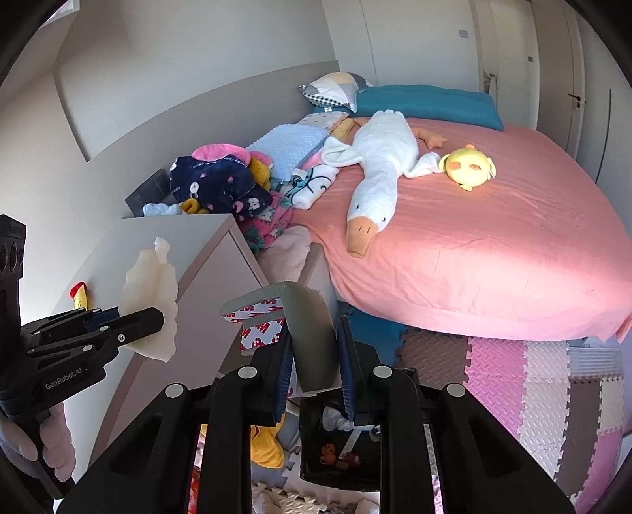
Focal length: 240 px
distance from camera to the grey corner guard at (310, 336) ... 10.4 cm
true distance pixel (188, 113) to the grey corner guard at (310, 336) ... 94.8 cm
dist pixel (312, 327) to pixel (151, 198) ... 77.9 cm
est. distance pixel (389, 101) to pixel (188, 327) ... 170.0 cm
